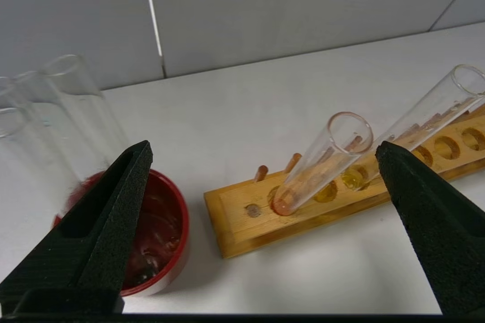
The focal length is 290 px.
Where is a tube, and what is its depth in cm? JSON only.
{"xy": [464, 86], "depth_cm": 13.0}
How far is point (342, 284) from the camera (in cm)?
26.0
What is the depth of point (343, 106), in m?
0.349
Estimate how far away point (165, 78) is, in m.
0.345
